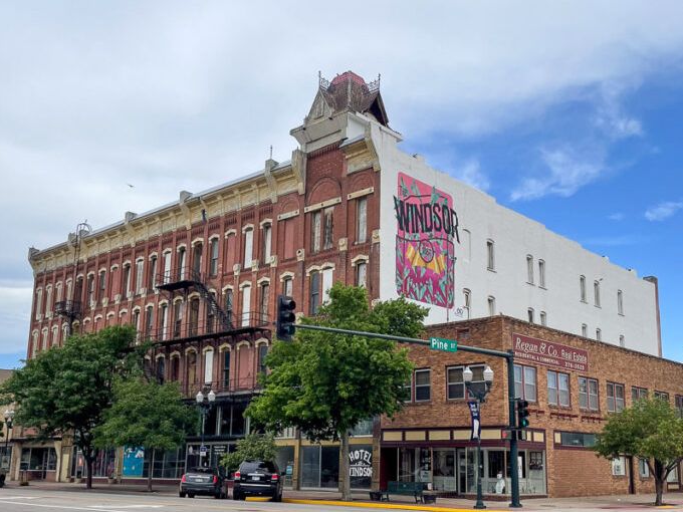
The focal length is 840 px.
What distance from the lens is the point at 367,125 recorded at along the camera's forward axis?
41.9m

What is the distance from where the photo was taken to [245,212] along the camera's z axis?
49805 millimetres

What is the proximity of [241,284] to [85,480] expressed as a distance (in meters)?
16.9

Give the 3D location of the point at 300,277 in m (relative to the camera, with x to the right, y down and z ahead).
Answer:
(-2.20, 1.17, 45.44)

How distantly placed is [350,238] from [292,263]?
4.53 metres

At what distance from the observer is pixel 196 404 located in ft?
149

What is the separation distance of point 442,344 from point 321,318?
35.0 ft

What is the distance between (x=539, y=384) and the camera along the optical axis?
36020 millimetres

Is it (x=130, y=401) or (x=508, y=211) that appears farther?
(x=508, y=211)

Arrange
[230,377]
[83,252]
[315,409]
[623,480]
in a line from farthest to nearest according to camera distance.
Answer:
[83,252] → [230,377] → [623,480] → [315,409]

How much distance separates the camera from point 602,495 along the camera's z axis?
37.8m

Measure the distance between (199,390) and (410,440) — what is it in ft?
56.0

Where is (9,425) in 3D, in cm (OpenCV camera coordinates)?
(-1909, 974, 4877)

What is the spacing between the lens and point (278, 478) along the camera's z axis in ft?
106

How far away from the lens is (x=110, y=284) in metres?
60.1

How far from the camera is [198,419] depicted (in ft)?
149

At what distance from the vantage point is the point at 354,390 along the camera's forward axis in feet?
102

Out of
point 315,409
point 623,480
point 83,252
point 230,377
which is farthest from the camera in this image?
point 83,252

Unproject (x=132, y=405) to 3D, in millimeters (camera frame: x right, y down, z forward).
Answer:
(-10597, 7553, 42712)

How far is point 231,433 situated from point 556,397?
1857cm

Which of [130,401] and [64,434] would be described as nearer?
[130,401]

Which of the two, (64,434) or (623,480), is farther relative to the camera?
(64,434)

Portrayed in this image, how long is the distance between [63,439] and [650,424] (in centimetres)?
3783
